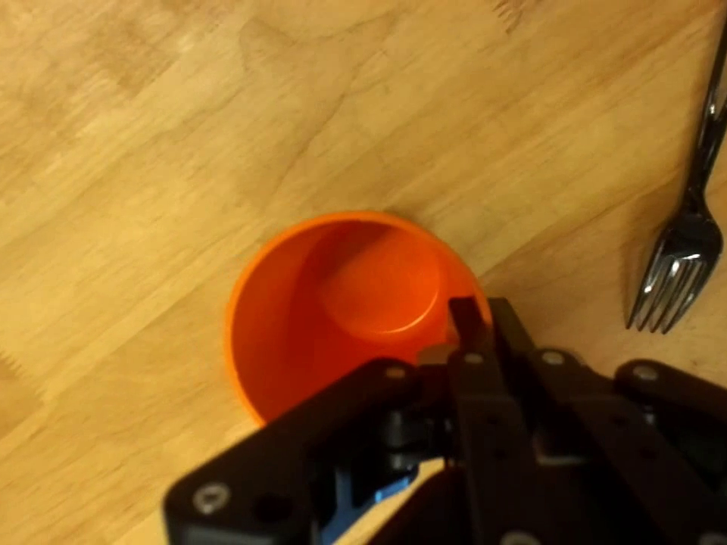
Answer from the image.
What is the distance between the camera and pixel [417, 157] in millimetres? Tell me briefly.
Pixel [417, 157] has a depth from the camera of 244 mm.

Kindly provide the distance between pixel [42, 41] and pixel [161, 96]. [millimetres] Answer in a sentence.
The vector from pixel [42, 41] to pixel [161, 96] has a length of 51 mm.

ok so pixel [42, 41] and pixel [343, 386], which one is further away from the camera in this shot
Answer in a sentence.
Out of pixel [42, 41] and pixel [343, 386], the one further from the camera is pixel [42, 41].

Tell me the distance between the camera and pixel [538, 283]. [millimetres] Tell me briefly.
In camera coordinates, pixel [538, 283] has a depth of 258 mm.

Guess how far pixel [184, 101] is from the lens. [millimetres] Tell me briefly.
The scene depth at pixel [184, 101] is 237 mm.

Not the pixel distance, the real one: how far is pixel [538, 283] from pixel [417, 157] in millimetres? Tell me briefly.
The distance separating pixel [538, 283] and pixel [417, 157] is roughly 82 mm.

How far off is pixel [161, 96] from whoever took this picture in millimetres? Answer in a sentence.
Relative to the camera, pixel [161, 96] sits at a depth of 236 mm.

